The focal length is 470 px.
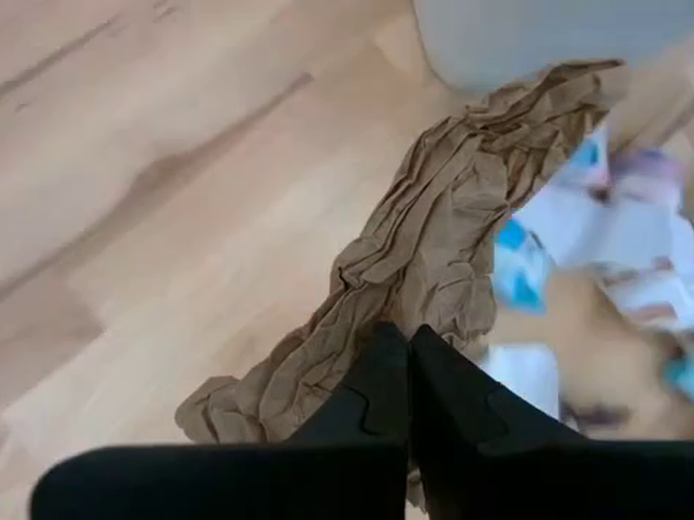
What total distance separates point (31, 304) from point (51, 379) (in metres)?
0.041

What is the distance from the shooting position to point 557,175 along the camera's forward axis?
11.49 inches

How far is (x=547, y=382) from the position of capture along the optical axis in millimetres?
277

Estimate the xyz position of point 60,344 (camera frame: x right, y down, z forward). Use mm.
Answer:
(-151, 45, 250)

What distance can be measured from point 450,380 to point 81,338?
0.785 ft

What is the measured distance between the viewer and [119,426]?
25.4cm

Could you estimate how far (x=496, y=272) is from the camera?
10.54 inches

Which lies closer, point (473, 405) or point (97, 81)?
point (473, 405)

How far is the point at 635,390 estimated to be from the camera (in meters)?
0.311

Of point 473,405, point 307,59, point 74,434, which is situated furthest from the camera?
point 307,59

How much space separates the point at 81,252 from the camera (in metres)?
0.255

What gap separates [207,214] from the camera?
0.883 ft

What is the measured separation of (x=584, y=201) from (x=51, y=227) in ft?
1.065

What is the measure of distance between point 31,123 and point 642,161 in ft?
1.200

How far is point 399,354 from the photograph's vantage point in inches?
3.33

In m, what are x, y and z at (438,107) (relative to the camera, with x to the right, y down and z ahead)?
(0.059, -0.098, 0.299)

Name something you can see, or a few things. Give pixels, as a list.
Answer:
- long crumpled brown paper wad (433,246)
